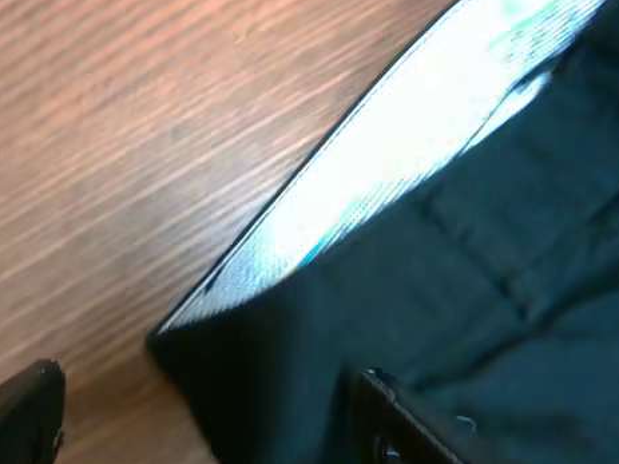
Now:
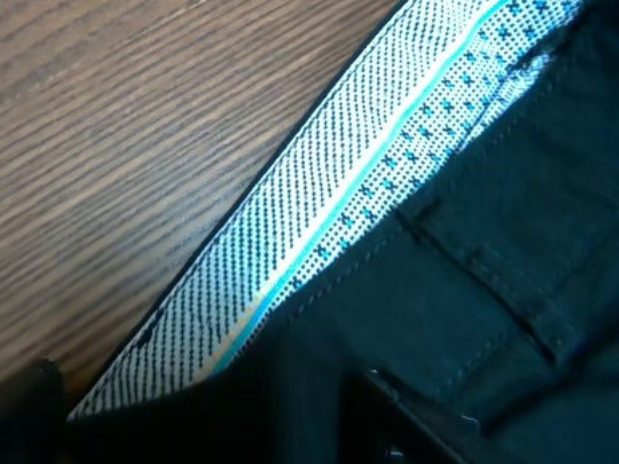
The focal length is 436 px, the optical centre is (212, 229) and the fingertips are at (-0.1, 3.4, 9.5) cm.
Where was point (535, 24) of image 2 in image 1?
[538, 49]
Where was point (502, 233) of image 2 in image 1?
[491, 217]
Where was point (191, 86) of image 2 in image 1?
[248, 99]
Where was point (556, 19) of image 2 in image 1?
[556, 45]
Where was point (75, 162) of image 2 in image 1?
[160, 155]
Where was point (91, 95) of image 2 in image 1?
[172, 104]
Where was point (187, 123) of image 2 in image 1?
[244, 128]
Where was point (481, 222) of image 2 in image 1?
[476, 207]
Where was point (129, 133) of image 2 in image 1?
[200, 134]
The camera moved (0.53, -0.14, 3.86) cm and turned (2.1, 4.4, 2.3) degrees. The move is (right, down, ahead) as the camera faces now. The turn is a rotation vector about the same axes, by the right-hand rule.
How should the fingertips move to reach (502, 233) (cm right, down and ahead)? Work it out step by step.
Same point in image 1: (491, 217)
Lens distortion: small
Corrected for the turn = (491, 217) rotated by (-2.1, -4.4, -2.3) degrees = (445, 223)
Parallax in x = 445 - 502 = -57 px
Pixels from centre = 445 - 212 = 233 px
Depth = (focal length × move right - pixels from centre × move ahead) / parallax = (436 × 0.53 - 233 × 3.86) / (-57) = (231.08 - 899.38) / (-57) = -668.3 / (-57) = 11.7 cm
Right of the camera = (x - centre x) × depth / focal length = (502 - 212) × 11.7 / 436 = 7.8 cm
Down from the camera = (y - centre y) × depth / focal length = (233 - 229) × 11.7 / 436 = 0.1 cm
Offset = (right, down, depth) - fingertips = (7.8, 0.1, 11.7) - (-0.1, 3.4, 9.5) = (7.9, -3.3, 2.2) cm
Is that point where the fingertips would close? no
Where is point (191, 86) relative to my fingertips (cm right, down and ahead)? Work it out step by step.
Same point in image 1: (248, 99)
Lens distortion: small
Corrected for the turn = (248, 99) rotated by (-2.1, -4.4, -2.3) degrees = (209, 116)
Parallax in y = 116 - 86 = 30 px
Pixels from centre = 116 - 229 = -113 px
Depth = (focal length × move down - pixels from centre × move ahead) / parallax = (436 × (-0.14) - (-113) × 3.86) / 30 = (-61.04 - (-436.18)) / 30 = 375.14 / 30 = 12.5 cm
Right of the camera = (x - centre x) × depth / focal length = (191 - 212) × 12.5 / 436 = -0.6 cm
Down from the camera = (y - centre y) × depth / focal length = (86 - 229) × 12.5 / 436 = -4.1 cm
Offset = (right, down, depth) - fingertips = (-0.6, -4.1, 12.5) - (-0.1, 3.4, 9.5) = (-0.5, -7.5, 3.0) cm
Is that point where the fingertips would close? no
